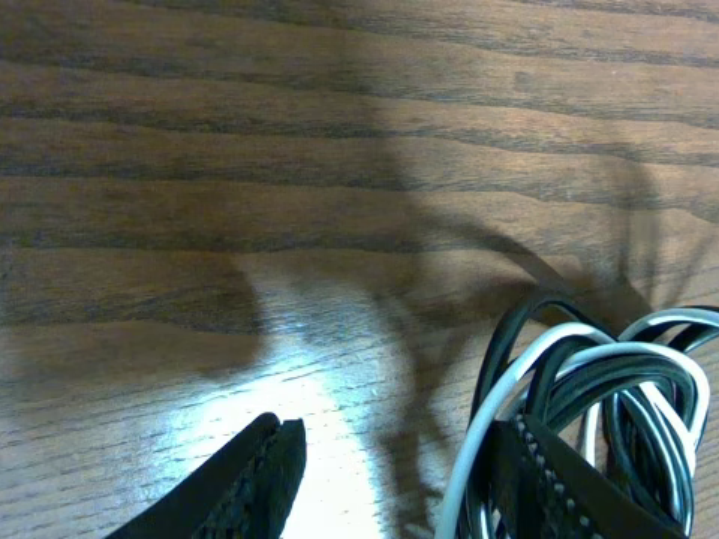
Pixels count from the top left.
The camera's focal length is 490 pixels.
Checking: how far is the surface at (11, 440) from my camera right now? ~10.1 centimeters.
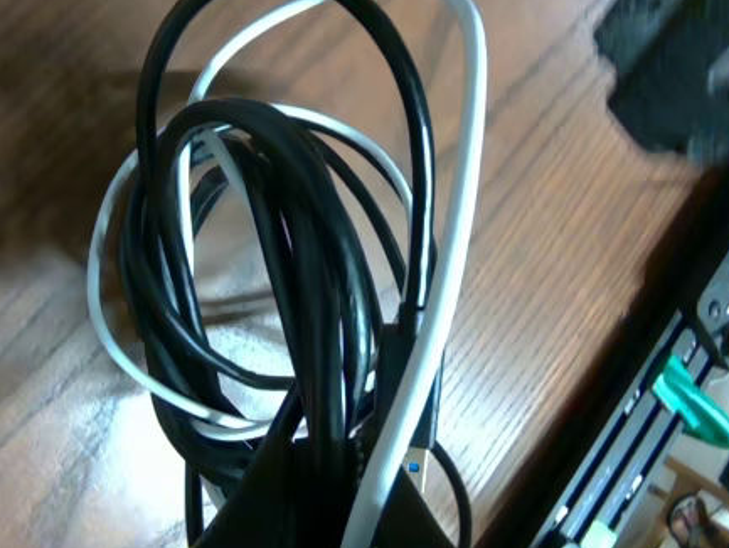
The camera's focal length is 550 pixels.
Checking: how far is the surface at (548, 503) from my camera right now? ~27.5 centimeters.
